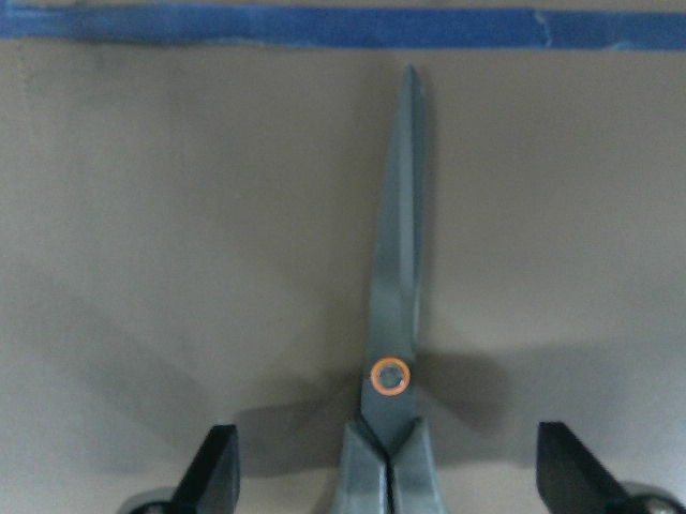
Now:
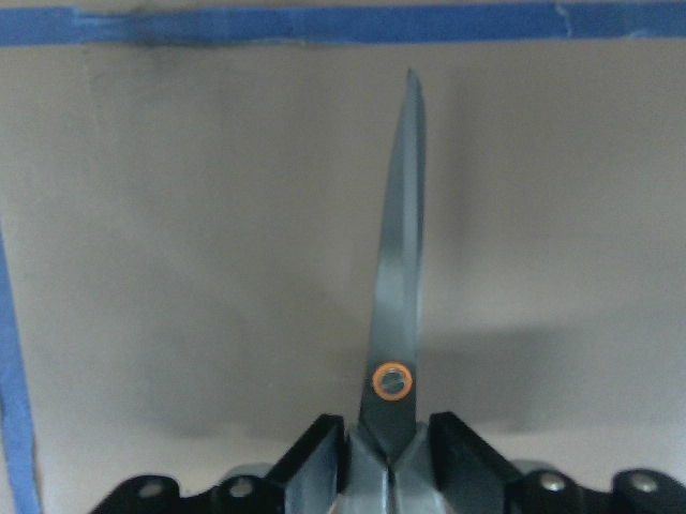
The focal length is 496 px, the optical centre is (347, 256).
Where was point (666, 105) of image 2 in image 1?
[652, 124]
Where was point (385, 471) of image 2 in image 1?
moved
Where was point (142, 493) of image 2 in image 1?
out of view
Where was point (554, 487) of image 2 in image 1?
on the gripper
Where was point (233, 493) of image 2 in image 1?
on the gripper
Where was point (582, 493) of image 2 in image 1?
on the gripper
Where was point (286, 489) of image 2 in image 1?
on the gripper
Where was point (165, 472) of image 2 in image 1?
out of view
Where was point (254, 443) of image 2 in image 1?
out of view
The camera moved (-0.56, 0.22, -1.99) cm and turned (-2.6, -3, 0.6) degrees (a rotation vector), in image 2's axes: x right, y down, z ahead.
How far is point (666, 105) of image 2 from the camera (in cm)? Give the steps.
Match in image 1: (652, 124)
Lens distortion: small
With the camera's turn undone = (652, 124) rotated by (2.6, 3, -0.6) degrees = (692, 91)
Shift in x = 692 - 666 = 26 px
Pixels from centre = 692 - 347 = 345 px
Depth = (focal length * move right - pixels from centre * move ahead) / shift = (496 * (-0.56) - 345 * (-1.99)) / 26 = (-277.76 - (-686.55)) / 26 = 408.79 / 26 = 15.7 cm
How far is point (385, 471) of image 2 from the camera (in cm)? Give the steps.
Match in image 1: it moved, so can't triangulate
Depth by eye ≈ 13.9 cm
